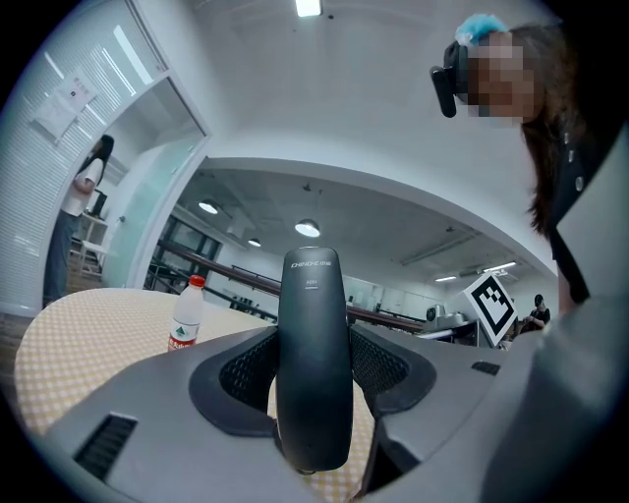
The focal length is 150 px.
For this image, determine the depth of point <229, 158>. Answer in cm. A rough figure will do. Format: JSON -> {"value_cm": 142}
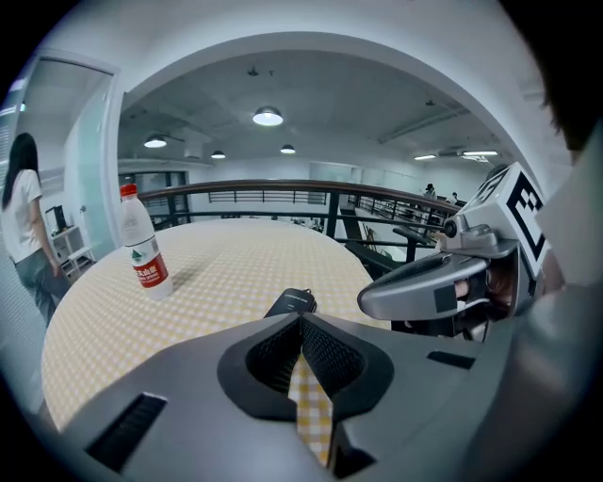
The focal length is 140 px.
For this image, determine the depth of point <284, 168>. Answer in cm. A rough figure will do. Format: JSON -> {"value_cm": 553}
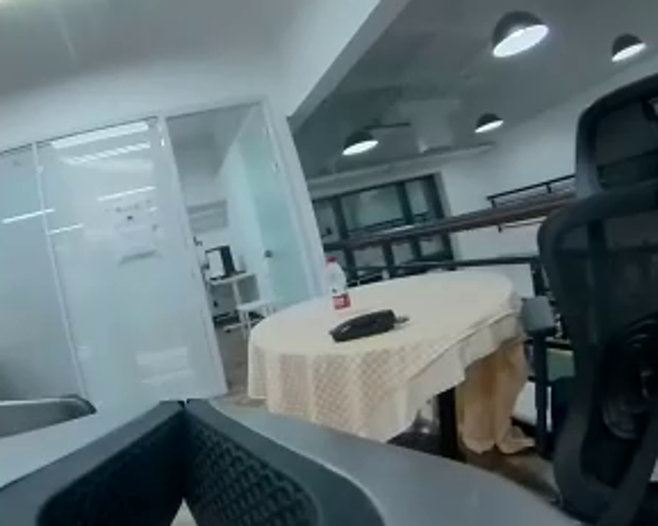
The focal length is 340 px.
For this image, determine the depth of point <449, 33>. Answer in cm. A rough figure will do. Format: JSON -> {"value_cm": 438}
